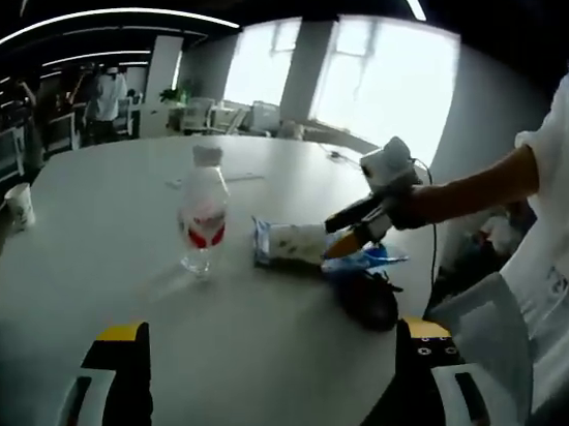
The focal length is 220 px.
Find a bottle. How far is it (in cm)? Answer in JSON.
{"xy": [202, 211], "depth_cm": 22.4}
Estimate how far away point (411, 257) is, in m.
0.470
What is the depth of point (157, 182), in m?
0.512
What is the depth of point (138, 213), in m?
0.383
